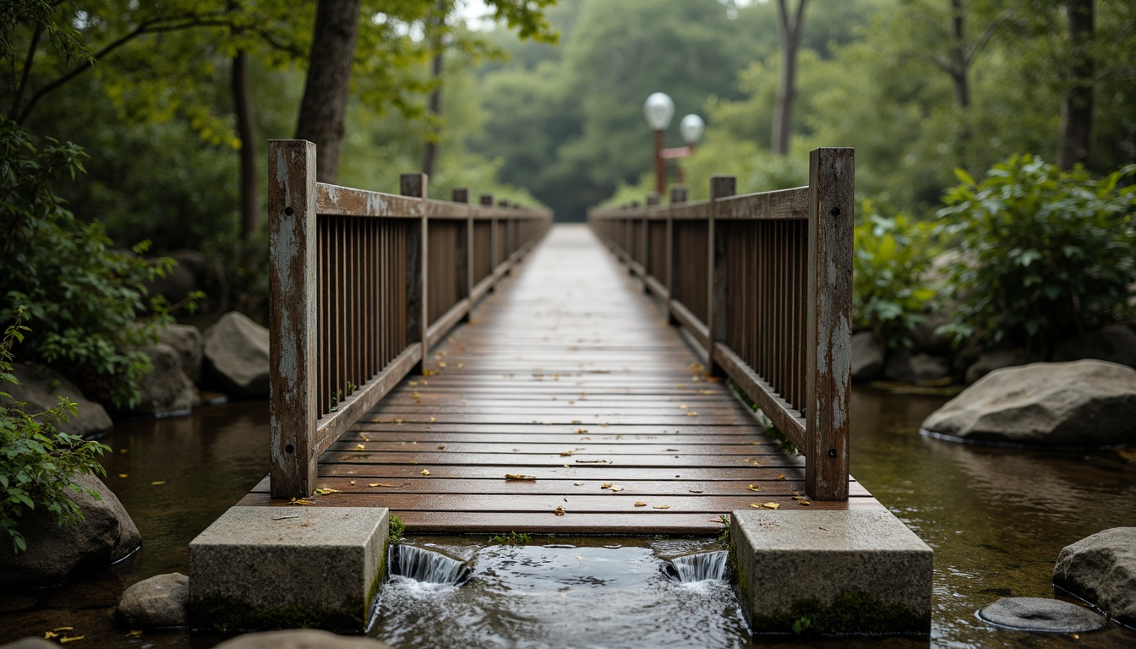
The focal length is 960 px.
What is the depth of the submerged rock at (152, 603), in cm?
316.4
